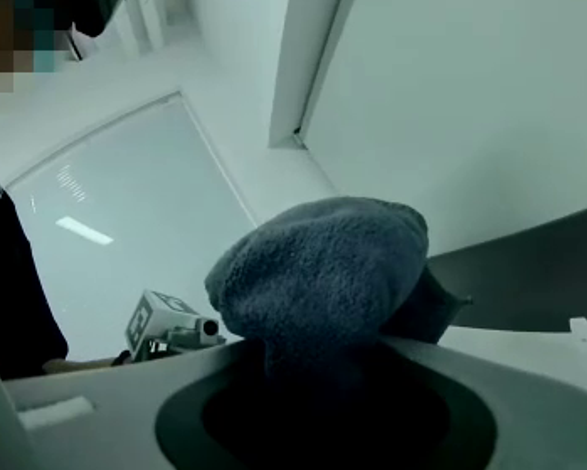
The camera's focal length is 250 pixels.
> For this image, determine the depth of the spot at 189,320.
28.7 cm
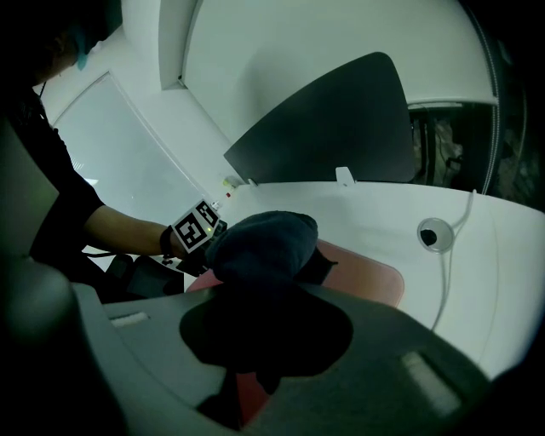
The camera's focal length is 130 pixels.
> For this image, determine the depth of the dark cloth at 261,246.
8.5 cm
